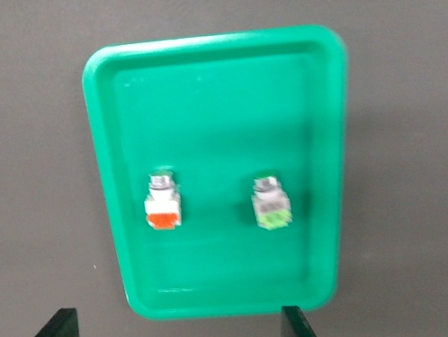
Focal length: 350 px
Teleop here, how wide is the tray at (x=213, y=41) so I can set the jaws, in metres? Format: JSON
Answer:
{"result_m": 0.267}
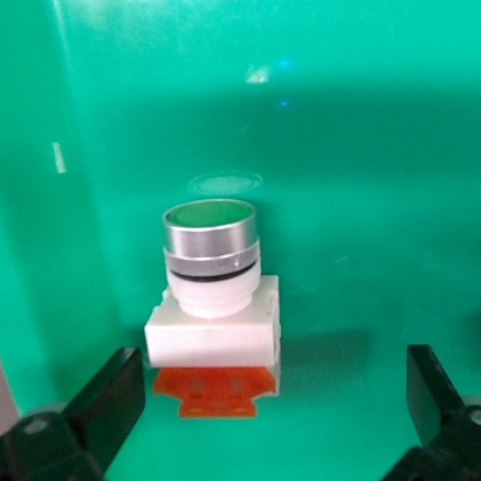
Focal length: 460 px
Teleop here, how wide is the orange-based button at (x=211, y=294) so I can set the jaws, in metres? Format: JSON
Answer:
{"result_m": 0.038}
